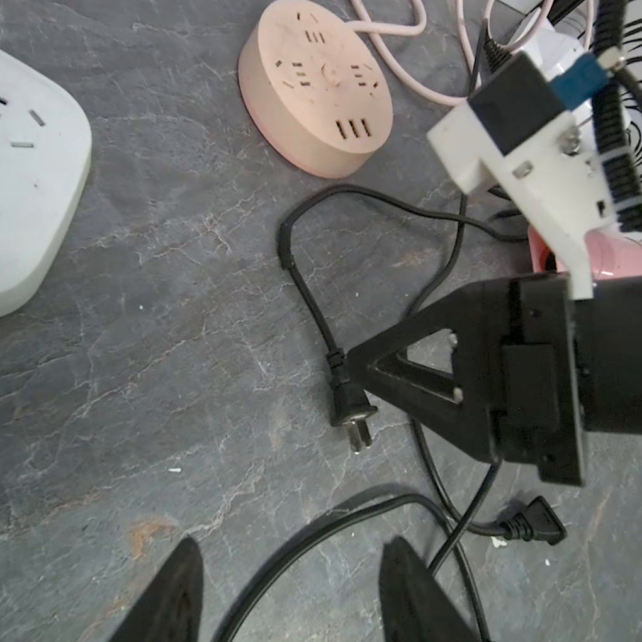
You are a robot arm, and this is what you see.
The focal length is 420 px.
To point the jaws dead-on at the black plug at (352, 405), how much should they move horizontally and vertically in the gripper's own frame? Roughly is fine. 0.03 m to the right; 0.06 m down
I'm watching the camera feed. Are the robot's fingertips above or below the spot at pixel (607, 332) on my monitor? below
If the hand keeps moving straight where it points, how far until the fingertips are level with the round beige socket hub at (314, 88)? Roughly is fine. 0.23 m
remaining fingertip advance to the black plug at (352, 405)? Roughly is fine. 0.12 m
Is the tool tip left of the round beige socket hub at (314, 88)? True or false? true
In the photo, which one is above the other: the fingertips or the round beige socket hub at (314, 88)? the round beige socket hub at (314, 88)
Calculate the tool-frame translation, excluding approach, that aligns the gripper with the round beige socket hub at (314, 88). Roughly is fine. 0.01 m to the right; 0.08 m up
